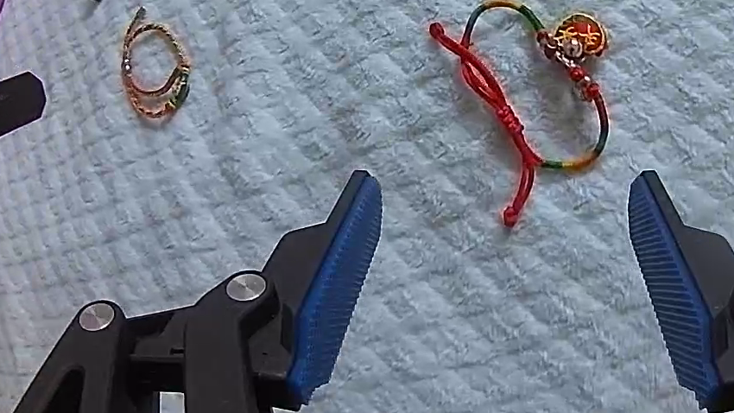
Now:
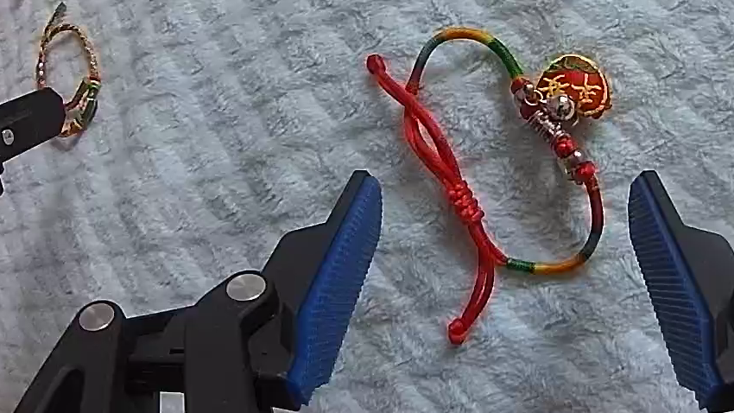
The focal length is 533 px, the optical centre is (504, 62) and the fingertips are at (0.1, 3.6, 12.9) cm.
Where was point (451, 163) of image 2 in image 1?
[497, 92]
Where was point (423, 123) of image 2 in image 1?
[475, 66]
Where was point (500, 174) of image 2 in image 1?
[533, 101]
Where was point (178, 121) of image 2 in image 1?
[271, 90]
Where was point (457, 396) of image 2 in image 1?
[512, 270]
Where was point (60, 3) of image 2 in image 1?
[139, 7]
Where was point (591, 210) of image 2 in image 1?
[599, 120]
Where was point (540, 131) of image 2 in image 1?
[559, 66]
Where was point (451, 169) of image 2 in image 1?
[498, 97]
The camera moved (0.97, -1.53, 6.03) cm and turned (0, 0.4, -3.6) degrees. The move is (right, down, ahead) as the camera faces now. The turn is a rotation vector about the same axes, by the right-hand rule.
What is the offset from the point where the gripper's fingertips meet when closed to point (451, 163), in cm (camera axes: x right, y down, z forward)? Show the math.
Same point in image 1: (497, 92)
Lens distortion: small
Corrected for the turn = (497, 92) rotated by (0, -0.4, 3.6) degrees = (491, 91)
Shift in y = 91 − 163 = -72 px
Pixels from centre = 91 − 62 = 29 px
Depth = (focal length × move down − pixels from centre × move ahead) / shift = (533 × (-1.53) − 29 × 6.03) / (-72) = (-815.49 − 174.87) / (-72) = -990.36 / (-72) = 13.8 cm
Right of the camera = (x − centre x) × depth / focal length = (451 − 504) × 13.8 / 533 = -1.4 cm
Down from the camera = (y − centre y) × depth / focal length = (163 − 62) × 13.8 / 533 = 2.6 cm
Offset = (right, down, depth) − fingertips = (-1.4, 2.6, 13.8) − (0.1, 3.6, 12.9) = (-1.5, -1.0, 0.9) cm
If I closed now, would that point be between the fingertips? maybe
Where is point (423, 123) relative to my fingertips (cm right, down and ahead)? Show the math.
Same point in image 1: (475, 66)
Lens distortion: small
Corrected for the turn = (475, 66) rotated by (0, -0.4, 3.6) degrees = (471, 64)
Shift in y = 64 − 123 = -59 px
Pixels from centre = 64 − 62 = 2 px
Depth = (focal length × move down − pixels from centre × move ahead) / shift = (533 × (-1.53) − 2 × 6.03) / (-59) = (-815.49 − 12.06) / (-59) = -827.55 / (-59) = 14.0 cm
Right of the camera = (x − centre x) × depth / focal length = (423 − 504) × 14.0 / 533 = -2.1 cm
Down from the camera = (y − centre y) × depth / focal length = (123 − 62) × 14.0 / 533 = 1.6 cm
Offset = (right, down, depth) − fingertips = (-2.1, 1.6, 14.0) − (0.1, 3.6, 12.9) = (-2.2, -2.0, 1.1) cm
If I closed now, would that point be between the fingertips? no
